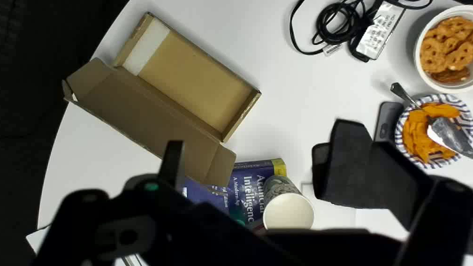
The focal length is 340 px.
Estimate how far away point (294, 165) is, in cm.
71.8
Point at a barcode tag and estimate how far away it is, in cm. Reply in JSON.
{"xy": [373, 41], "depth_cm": 63.5}
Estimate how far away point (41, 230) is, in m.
0.730
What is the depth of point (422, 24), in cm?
65.6
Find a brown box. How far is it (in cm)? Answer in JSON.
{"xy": [168, 96], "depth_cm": 69.1}
